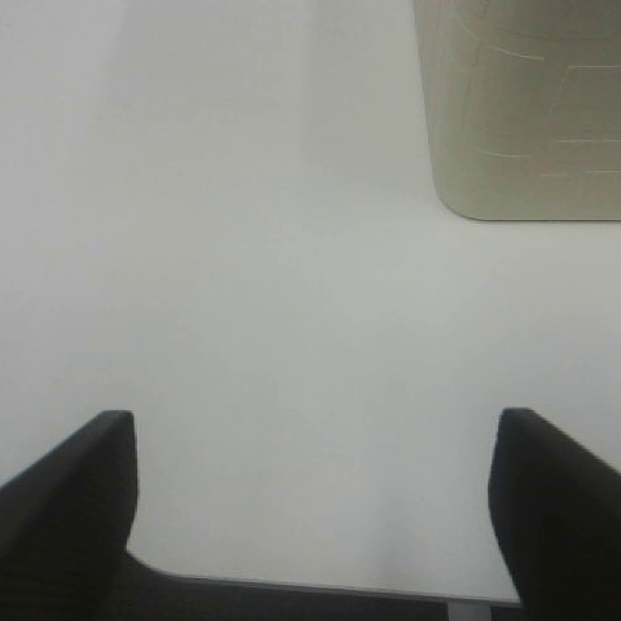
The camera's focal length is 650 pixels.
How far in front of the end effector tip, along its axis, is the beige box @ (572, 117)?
23.2 cm.

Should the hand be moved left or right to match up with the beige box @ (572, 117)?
Right.

